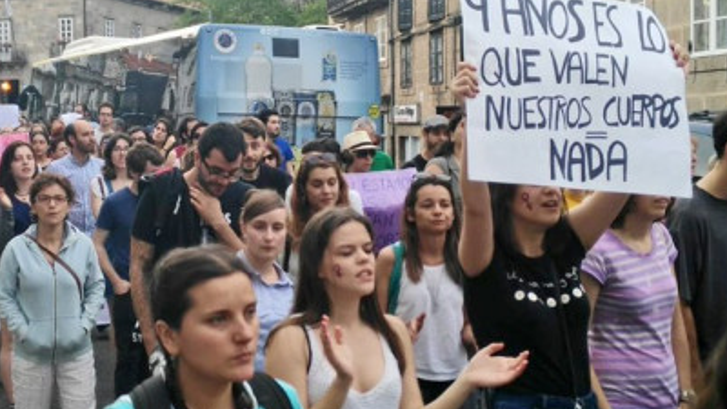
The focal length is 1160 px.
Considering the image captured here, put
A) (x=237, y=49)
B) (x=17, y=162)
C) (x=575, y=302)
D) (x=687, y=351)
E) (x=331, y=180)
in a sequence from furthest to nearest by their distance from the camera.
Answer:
1. (x=237, y=49)
2. (x=17, y=162)
3. (x=331, y=180)
4. (x=687, y=351)
5. (x=575, y=302)

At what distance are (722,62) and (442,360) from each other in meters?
14.6

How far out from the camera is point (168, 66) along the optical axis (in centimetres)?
1960

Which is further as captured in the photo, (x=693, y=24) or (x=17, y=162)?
(x=693, y=24)

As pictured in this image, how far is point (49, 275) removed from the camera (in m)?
5.73

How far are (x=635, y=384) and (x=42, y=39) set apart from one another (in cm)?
6270

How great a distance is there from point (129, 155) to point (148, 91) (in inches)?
529

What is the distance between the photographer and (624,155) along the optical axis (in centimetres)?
387

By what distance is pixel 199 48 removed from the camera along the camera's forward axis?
657 inches

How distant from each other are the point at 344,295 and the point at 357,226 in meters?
0.23

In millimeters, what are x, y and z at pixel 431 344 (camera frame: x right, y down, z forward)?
(269, 555, 4634)

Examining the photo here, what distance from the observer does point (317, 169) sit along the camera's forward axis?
6.02 m

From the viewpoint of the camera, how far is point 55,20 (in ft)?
207

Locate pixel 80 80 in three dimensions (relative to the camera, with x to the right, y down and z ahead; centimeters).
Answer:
(-617, -270, 2490)

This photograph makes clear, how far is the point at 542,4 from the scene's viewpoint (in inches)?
151

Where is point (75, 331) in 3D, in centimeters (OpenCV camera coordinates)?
(-143, 63, 569)

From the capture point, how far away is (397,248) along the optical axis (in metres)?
4.86

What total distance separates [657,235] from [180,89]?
14.8 metres

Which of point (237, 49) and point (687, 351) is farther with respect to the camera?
point (237, 49)

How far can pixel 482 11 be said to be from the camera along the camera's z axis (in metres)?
3.65

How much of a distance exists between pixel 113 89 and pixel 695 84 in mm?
10900

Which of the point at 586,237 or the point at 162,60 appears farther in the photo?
the point at 162,60

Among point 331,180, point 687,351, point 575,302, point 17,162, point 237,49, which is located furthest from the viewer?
point 237,49
